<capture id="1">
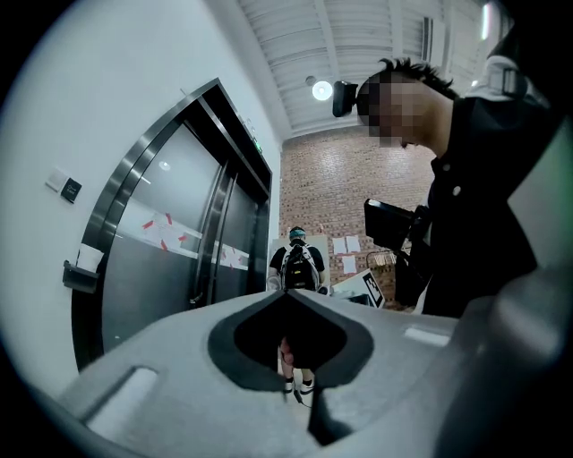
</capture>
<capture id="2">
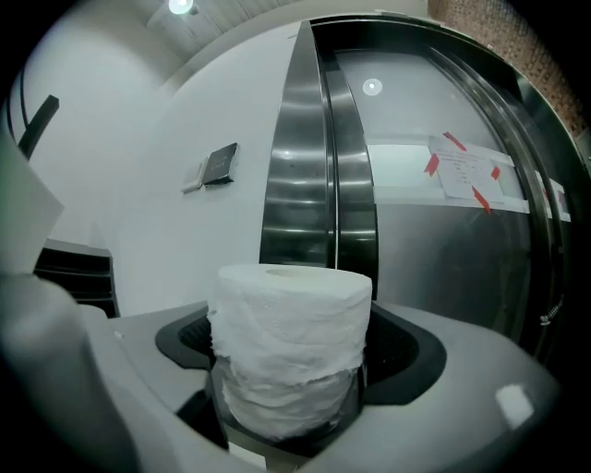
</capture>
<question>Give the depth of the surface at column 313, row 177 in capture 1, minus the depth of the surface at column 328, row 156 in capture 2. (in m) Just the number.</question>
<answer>3.14</answer>
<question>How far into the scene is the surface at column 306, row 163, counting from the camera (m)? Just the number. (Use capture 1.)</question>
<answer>3.60</answer>
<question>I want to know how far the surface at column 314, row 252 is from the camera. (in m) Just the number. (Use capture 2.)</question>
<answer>0.14</answer>
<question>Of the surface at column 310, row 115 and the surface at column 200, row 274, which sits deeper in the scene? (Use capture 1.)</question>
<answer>surface at column 310, row 115</answer>
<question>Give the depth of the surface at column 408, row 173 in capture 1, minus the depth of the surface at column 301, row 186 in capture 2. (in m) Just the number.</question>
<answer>2.44</answer>
